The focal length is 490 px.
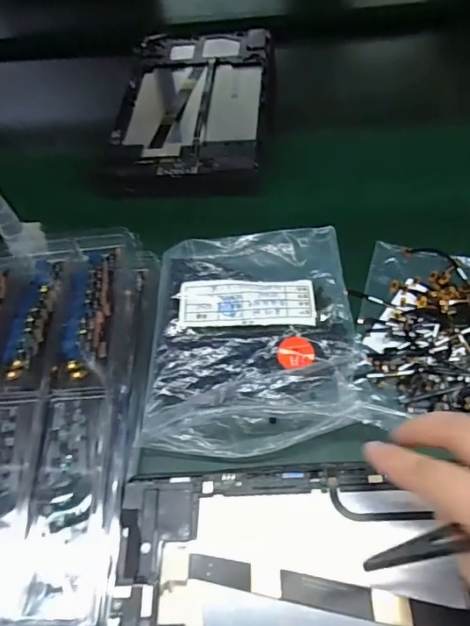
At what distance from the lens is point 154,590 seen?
0.256 metres

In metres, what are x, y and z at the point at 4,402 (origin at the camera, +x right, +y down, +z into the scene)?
(-0.149, 0.058, 0.317)

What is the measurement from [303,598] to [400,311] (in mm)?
200

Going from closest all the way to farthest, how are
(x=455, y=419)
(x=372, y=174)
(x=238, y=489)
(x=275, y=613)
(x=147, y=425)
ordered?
(x=455, y=419) → (x=275, y=613) → (x=238, y=489) → (x=147, y=425) → (x=372, y=174)

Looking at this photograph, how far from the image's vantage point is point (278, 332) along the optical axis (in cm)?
34.8

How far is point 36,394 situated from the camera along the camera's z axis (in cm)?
31.6

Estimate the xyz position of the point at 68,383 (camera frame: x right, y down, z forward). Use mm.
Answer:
(-109, 46, 321)

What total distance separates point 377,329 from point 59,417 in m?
0.223

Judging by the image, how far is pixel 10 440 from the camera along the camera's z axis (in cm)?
30.2

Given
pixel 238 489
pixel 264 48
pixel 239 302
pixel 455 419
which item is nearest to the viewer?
pixel 455 419

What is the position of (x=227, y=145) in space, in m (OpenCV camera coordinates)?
(-0.007, -0.153, 0.450)

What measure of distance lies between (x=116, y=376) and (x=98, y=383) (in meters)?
0.012

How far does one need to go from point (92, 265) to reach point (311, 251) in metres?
0.172

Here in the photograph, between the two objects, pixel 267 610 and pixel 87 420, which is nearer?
pixel 267 610

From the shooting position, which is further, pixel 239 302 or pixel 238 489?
pixel 239 302

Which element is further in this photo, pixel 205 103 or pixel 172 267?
pixel 205 103

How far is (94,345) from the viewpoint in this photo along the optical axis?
0.339m

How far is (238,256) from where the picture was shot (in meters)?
0.402

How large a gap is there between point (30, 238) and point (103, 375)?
16.5 cm

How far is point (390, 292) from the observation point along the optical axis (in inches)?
14.41

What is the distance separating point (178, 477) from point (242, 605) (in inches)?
2.95

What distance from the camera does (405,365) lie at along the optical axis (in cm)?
33.1

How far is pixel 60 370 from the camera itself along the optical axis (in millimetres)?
326
